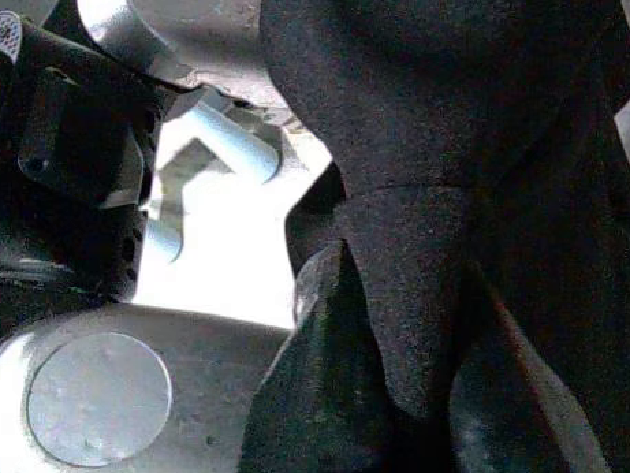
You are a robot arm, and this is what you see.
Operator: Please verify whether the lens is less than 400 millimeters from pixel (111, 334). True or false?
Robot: True
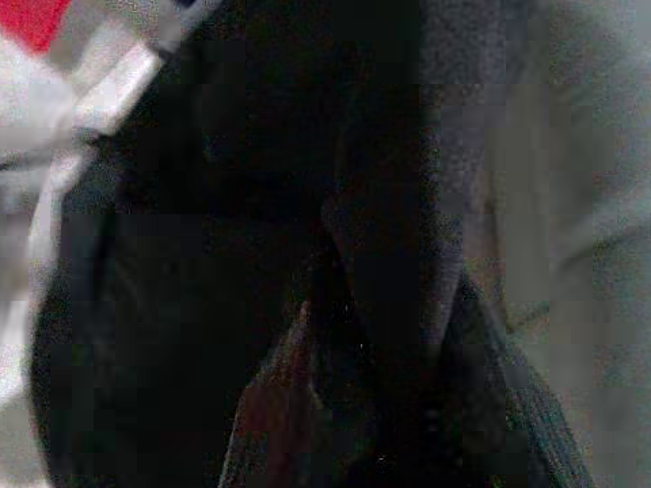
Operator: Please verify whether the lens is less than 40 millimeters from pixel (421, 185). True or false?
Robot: False
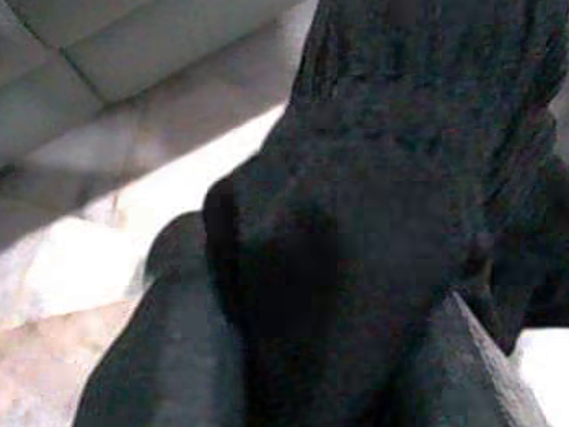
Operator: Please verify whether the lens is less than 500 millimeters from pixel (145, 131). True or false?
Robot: False
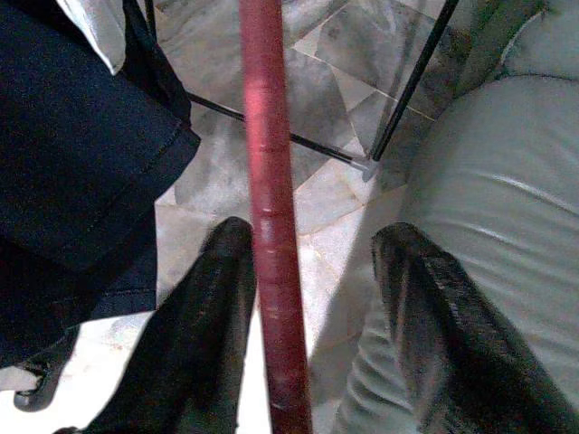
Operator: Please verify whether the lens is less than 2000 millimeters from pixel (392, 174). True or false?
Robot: True
